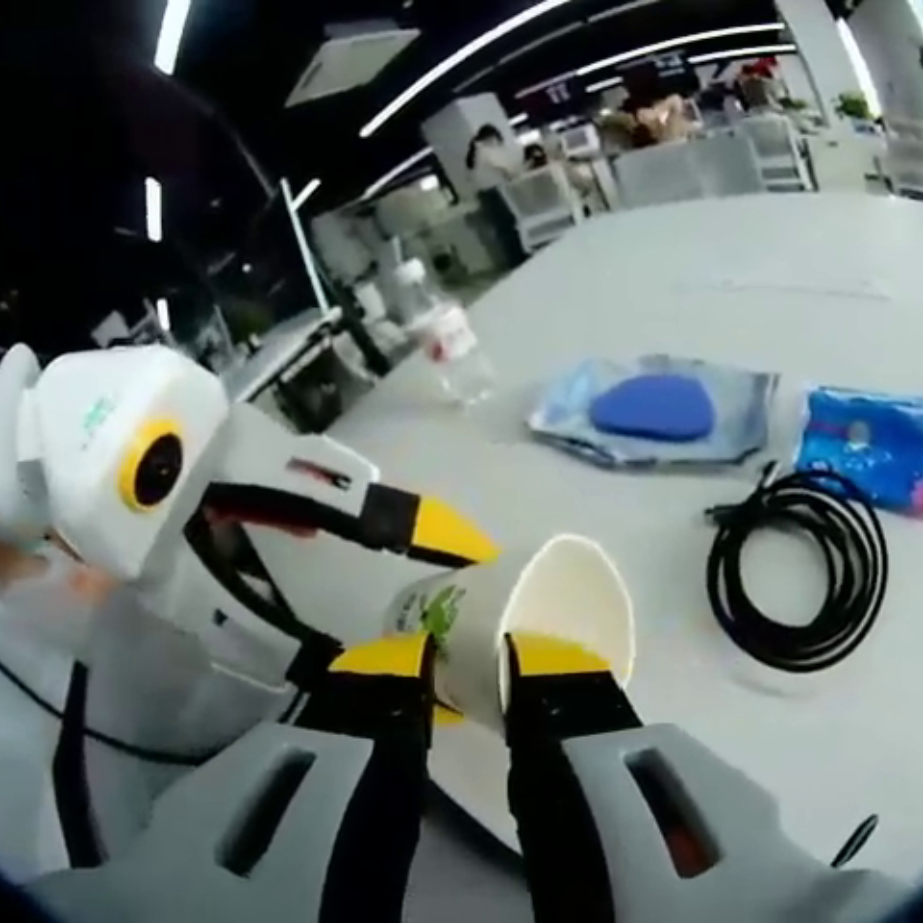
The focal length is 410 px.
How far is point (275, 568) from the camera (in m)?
0.410
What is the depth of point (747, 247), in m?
0.451
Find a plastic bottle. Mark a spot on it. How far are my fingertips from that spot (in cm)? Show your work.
Where the fingertips would meet: at (489, 618), depth ≈ 12.8 cm
Plastic bottle: at (433, 316), depth ≈ 40.7 cm
Forward = object depth - fingertip depth = 40.7 - 12.8 = 27.9 cm
Right of the fingertips ≈ -3.4 cm
Down from the fingertips ≈ -19.6 cm
Distance = √(forward² + right² + down²) = √(27.9² + (-3.4)² + (-19.6)²) = 34.3 cm
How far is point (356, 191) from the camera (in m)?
4.122
